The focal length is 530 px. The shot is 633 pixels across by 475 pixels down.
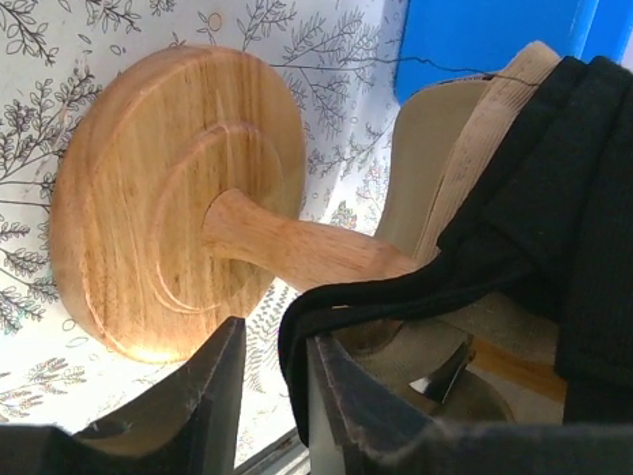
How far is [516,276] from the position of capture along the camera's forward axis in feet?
0.447

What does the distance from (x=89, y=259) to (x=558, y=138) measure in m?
0.162

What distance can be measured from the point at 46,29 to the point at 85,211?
63 mm

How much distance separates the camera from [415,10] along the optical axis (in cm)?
39.8

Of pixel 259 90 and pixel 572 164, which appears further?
pixel 259 90

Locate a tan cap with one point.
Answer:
[444,157]

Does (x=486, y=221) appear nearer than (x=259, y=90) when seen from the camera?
Yes

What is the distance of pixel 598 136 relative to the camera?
135 mm

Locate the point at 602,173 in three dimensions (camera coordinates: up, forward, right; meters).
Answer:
(0.014, 0.121, 0.063)

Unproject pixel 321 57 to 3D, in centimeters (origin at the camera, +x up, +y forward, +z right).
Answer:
(10.9, 32.7, 0.3)

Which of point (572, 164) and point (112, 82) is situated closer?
point (572, 164)

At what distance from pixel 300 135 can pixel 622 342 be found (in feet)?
0.682

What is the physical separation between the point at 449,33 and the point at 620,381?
0.324 meters

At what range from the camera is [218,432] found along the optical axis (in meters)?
0.084

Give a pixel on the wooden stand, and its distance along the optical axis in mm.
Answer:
[172,196], 220 mm

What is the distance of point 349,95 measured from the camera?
0.372 meters

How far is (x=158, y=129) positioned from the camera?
0.674ft

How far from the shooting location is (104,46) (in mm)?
198

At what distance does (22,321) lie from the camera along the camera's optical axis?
20.2cm
